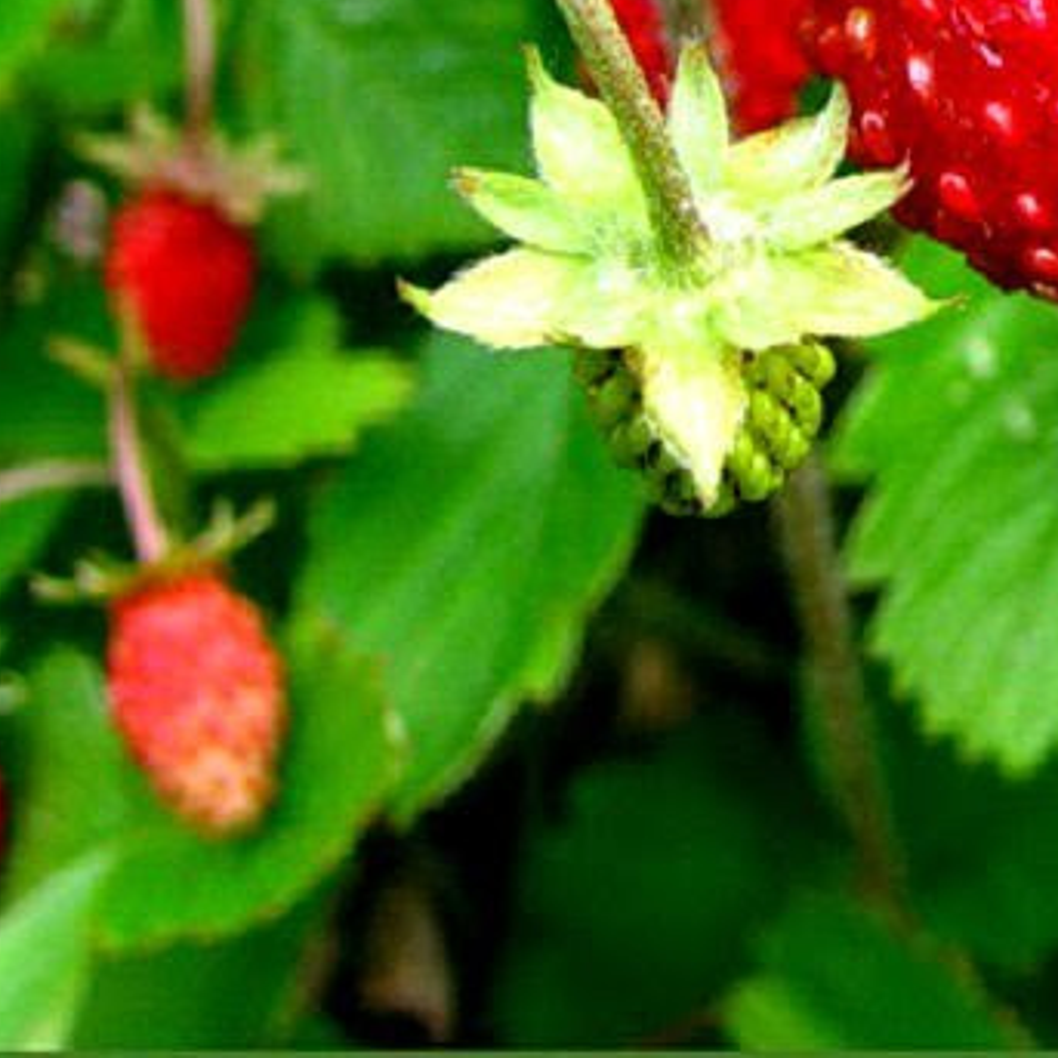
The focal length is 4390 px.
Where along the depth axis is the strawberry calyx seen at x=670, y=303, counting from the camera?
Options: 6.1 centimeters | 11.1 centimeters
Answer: 11.1 centimeters
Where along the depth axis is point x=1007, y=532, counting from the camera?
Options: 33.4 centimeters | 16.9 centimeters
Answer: 16.9 centimeters
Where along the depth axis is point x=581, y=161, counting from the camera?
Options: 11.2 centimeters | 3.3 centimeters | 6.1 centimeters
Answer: 11.2 centimeters
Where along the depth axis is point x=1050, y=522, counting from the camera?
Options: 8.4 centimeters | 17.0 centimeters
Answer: 17.0 centimeters
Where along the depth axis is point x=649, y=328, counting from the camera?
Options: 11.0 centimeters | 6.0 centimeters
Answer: 11.0 centimeters
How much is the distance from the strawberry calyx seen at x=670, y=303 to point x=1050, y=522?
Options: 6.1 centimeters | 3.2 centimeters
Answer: 6.1 centimeters
